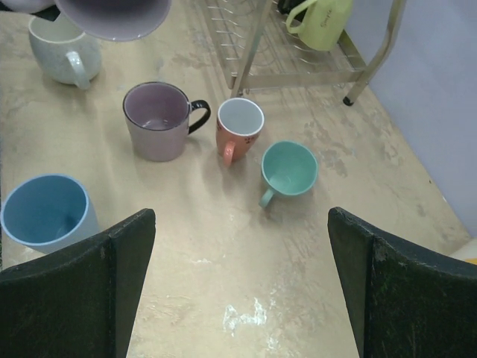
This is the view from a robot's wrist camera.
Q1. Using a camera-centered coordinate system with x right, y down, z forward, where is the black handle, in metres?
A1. (-0.057, -0.112, 0.432)

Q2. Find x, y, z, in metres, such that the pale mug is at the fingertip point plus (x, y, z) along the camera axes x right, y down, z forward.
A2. (-0.262, -0.207, 0.274)

